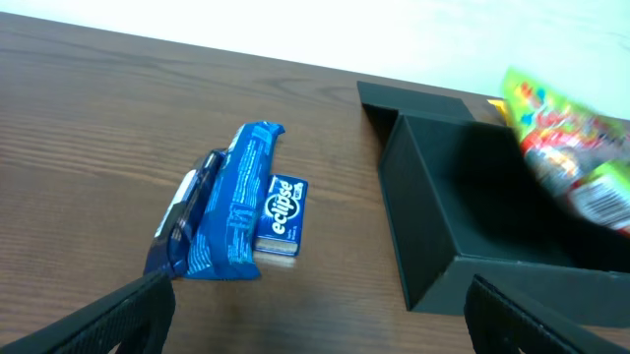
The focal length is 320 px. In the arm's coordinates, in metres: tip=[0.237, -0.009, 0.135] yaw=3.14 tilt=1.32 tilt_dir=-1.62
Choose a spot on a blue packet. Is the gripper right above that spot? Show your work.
Blue packet: at (279, 231)
Where the gripper would land: below the image
Gap right in the image ≈ -0.008 m
Gap up in the image ≈ 0.124 m
Image right, in the arm's axes = (cos(yaw), sin(yaw)) = (cos(3.14), sin(3.14)) = (-1.000, 0.002)
Image up, in the arm's axes = (-sin(yaw), cos(yaw)) = (-0.002, -1.000)
Move = gap right × image right + gap up × image up = -0.008 × (-1.000, 0.002) + 0.124 × (-0.002, -1.000) = (0.008, -0.124) m
Goal = tip + move = (0.237, -0.009) + (0.008, -0.124) = (0.245, -0.133) m
Distance to move = √(0.008² + (-0.124)²) = 0.124 m
Lined up (within 0.02 m)? 0.124 ≥ 0.02, so no
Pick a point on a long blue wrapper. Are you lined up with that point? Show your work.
Long blue wrapper: at (220, 256)
Where the gripper would land: below the image
Gap right in the image ≈ -0.049 m
Gap up in the image ≈ 0.089 m
Image right, in the arm's axes = (cos(yaw), sin(yaw)) = (cos(3.14), sin(3.14)) = (-1.000, 0.002)
Image up, in the arm's axes = (-sin(yaw), cos(yaw)) = (-0.002, -1.000)
Move = gap right × image right + gap up × image up = -0.049 × (-1.000, 0.002) + 0.089 × (-0.002, -1.000) = (0.049, -0.089) m
Goal = tip + move = (0.237, -0.009) + (0.049, -0.089) = (0.286, -0.098) m
Distance to move = √(0.049² + (-0.089)²) = 0.102 m
Lined up (within 0.02 m)? 0.102 ≥ 0.02, so no
